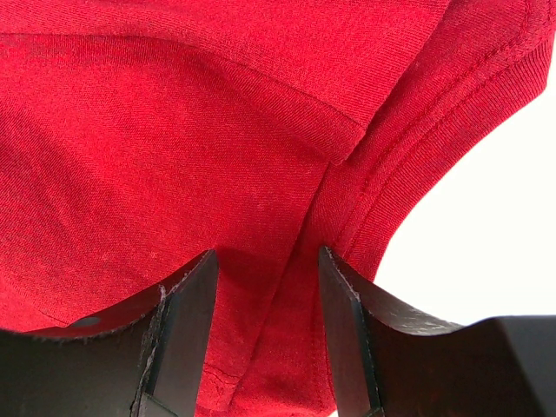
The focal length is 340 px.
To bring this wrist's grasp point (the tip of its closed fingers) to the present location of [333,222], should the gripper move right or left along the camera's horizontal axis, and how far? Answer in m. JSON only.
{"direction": "right", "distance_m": 0.027}

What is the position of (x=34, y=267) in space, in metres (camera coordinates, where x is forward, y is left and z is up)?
(0.173, 0.125, -0.029)

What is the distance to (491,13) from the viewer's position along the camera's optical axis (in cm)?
10.9

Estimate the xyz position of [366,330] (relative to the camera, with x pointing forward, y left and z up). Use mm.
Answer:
(71, -18, -25)

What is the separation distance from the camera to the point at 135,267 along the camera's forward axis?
0.551 feet

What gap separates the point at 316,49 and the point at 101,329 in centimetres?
10.4

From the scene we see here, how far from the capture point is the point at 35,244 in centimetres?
17.1

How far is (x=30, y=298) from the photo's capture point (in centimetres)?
17.9

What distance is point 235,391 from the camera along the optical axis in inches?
6.99

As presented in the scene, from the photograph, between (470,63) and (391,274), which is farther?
(391,274)

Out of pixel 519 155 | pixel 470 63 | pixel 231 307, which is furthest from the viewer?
pixel 231 307

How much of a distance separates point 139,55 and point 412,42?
10.2 centimetres

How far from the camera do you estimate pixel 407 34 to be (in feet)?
0.363

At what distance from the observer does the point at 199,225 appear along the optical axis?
156 millimetres

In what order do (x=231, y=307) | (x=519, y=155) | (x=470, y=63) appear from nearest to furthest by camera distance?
1. (x=470, y=63)
2. (x=519, y=155)
3. (x=231, y=307)

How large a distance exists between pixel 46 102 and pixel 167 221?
2.93 inches

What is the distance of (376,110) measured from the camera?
0.115 m

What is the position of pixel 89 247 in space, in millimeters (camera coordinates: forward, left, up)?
(169, 94, -18)

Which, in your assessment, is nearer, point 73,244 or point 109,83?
point 109,83

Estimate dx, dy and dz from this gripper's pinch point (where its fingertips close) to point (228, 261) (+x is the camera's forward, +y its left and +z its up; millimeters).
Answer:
(6, 18, -3)

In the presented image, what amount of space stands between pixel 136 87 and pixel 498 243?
16.5 cm

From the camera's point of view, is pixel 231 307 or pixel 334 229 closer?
pixel 334 229

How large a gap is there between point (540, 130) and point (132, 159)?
6.68 inches

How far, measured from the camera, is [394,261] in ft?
0.498

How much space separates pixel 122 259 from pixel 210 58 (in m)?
0.104

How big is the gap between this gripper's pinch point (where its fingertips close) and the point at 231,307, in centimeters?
3.4

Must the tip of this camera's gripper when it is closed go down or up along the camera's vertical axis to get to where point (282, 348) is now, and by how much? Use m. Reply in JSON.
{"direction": "down", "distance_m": 0.047}
